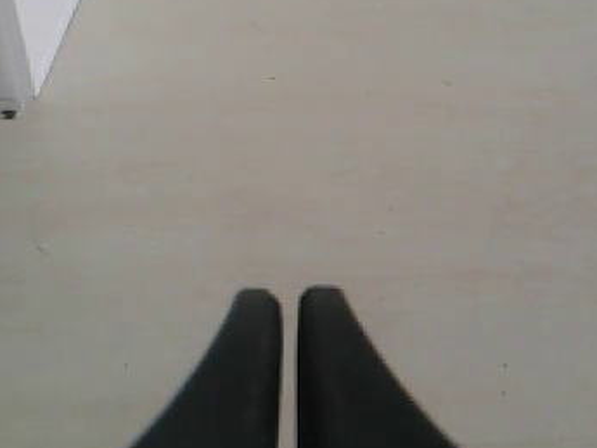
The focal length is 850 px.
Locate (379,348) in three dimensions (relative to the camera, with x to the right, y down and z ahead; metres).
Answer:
(0.032, 0.049, 0.349)

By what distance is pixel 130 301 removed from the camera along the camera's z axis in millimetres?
370

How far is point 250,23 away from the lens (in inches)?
21.62

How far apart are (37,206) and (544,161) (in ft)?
0.834

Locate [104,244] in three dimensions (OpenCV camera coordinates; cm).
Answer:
(-8.9, 0.9, 39.6)

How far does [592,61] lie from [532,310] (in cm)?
21.4

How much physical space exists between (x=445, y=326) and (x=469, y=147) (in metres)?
0.124

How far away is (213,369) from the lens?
94mm

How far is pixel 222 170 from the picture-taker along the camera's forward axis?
434 millimetres

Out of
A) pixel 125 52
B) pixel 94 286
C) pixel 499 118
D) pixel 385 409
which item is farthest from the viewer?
pixel 125 52

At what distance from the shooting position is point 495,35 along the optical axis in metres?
0.534

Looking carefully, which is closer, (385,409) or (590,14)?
(385,409)

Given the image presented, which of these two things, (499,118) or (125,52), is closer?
(499,118)

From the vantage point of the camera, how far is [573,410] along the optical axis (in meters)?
0.327

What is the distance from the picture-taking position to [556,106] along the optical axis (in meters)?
0.474

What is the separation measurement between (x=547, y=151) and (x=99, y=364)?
24.7 centimetres

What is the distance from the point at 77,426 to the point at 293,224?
13.3 cm

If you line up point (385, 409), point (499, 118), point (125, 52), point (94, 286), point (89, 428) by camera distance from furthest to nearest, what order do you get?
point (125, 52), point (499, 118), point (94, 286), point (89, 428), point (385, 409)

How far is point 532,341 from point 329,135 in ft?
0.525

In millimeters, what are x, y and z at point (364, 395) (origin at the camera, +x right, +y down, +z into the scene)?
(7, 17, 90)

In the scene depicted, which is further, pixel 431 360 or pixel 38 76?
pixel 38 76

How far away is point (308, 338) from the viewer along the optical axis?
10.3 centimetres

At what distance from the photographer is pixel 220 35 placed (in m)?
0.538
